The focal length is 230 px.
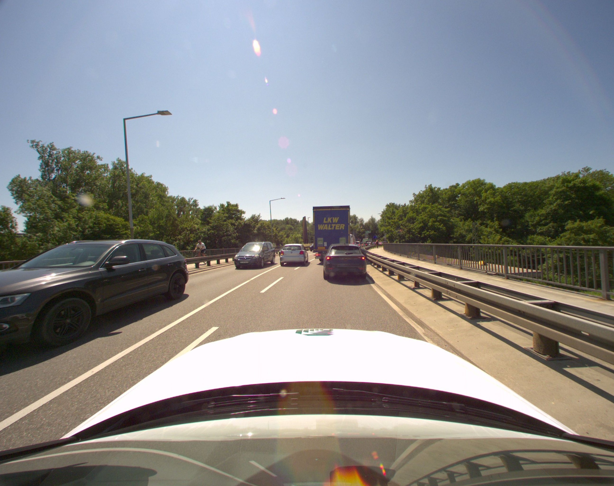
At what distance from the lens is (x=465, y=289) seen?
369 cm

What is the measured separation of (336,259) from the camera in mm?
8707

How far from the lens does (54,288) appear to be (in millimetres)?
3538

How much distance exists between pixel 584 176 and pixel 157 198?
355 ft

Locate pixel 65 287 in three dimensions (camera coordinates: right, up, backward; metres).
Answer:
(-3.88, -0.72, -3.62)

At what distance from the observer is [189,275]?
696cm

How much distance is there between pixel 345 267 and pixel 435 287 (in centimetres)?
404

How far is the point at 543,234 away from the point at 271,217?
198 feet

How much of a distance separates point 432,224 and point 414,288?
1757 inches

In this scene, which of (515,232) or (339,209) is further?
(515,232)

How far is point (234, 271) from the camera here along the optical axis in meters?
12.3

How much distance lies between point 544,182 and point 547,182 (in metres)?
0.86

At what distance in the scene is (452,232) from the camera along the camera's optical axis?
51614 millimetres

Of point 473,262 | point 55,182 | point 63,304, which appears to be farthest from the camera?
point 55,182

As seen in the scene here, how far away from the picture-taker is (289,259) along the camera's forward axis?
1471cm

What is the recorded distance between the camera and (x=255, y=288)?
7.59 metres

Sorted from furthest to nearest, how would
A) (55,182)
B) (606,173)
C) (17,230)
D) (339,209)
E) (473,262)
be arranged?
1. (606,173)
2. (55,182)
3. (17,230)
4. (339,209)
5. (473,262)

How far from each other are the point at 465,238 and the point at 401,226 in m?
13.1

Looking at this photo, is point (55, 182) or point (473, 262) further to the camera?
point (55, 182)

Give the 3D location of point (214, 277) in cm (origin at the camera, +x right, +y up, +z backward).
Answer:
(-429, -157, -1015)

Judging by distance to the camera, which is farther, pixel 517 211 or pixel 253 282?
pixel 517 211

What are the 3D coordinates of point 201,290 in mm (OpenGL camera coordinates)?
(-3635, -1574, -7580)

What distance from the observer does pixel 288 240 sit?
47.4 meters
